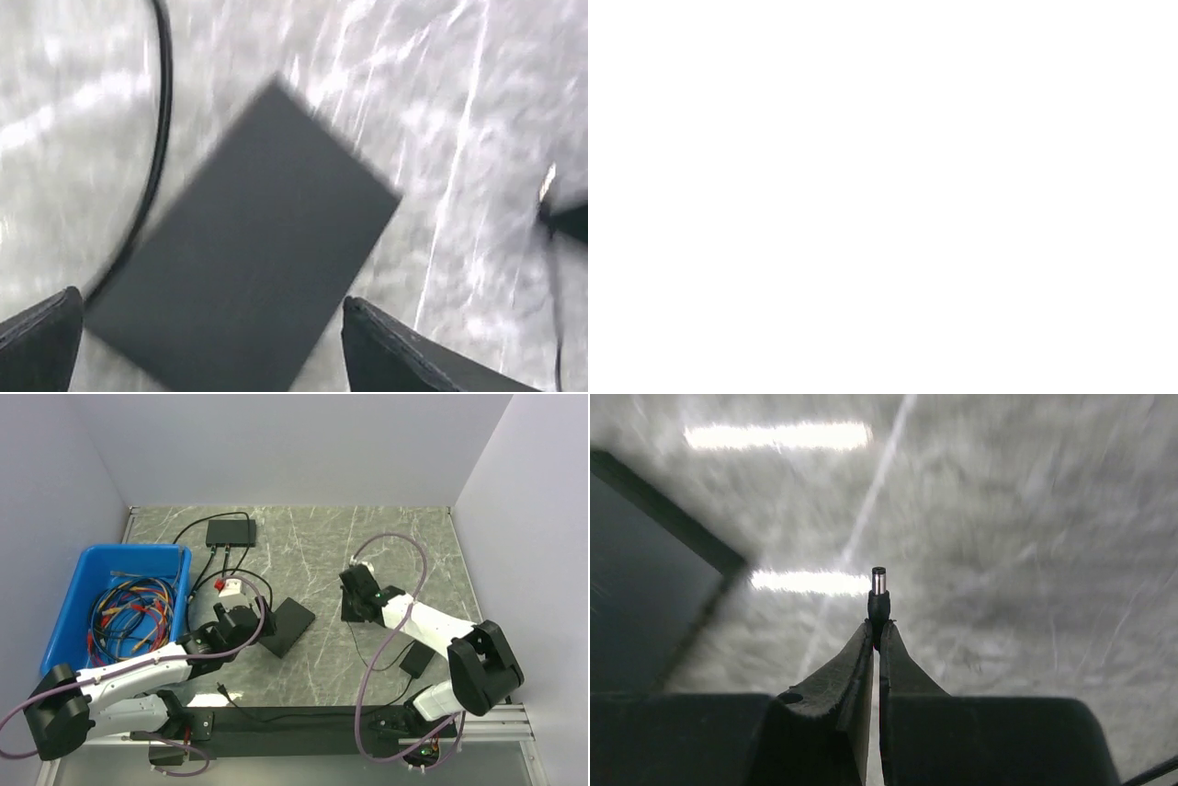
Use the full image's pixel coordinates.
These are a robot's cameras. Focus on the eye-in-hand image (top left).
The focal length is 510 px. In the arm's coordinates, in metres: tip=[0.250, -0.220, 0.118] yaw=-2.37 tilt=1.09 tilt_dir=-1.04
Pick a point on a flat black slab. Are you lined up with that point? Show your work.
Flat black slab: pixel (246, 261)
Where the gripper would land, going straight down: (140, 311)
Gap right in the picture ≈ 0.049 m
Gap up in the picture ≈ 0.025 m
Picture right, in the arm's axes = (cos(yaw), sin(yaw)) = (cos(-2.37), sin(-2.37)) = (-0.717, -0.697)
Picture up, in the arm's axes = (-sin(yaw), cos(yaw)) = (0.697, -0.717)
Move = gap right * picture right + gap up * picture up = 0.049 * (-0.717, -0.697) + 0.025 * (0.697, -0.717) = (-0.018, -0.052) m
New position = tip + move = (0.250, -0.220) + (-0.018, -0.052) = (0.232, -0.272) m
Length of the move = sqrt((-0.018)^2 + (-0.052)^2) = 0.055 m
Lined up (within 0.02 m)? 0.055 >= 0.02, so no
